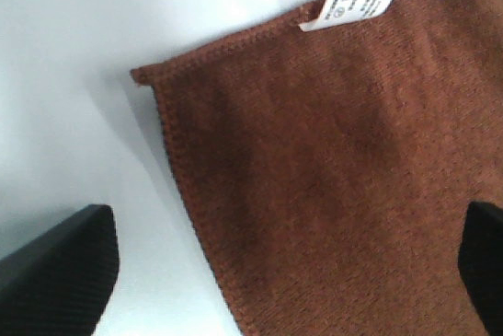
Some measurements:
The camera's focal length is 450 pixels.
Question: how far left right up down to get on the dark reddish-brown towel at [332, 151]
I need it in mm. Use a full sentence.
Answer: In the plane normal to the approach direction, the tool must move to align with the dark reddish-brown towel by 15 millimetres right and 8 millimetres up.

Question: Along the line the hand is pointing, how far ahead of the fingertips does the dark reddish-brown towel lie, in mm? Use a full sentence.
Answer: The axial distance from the jaws to the dark reddish-brown towel is 35 millimetres.

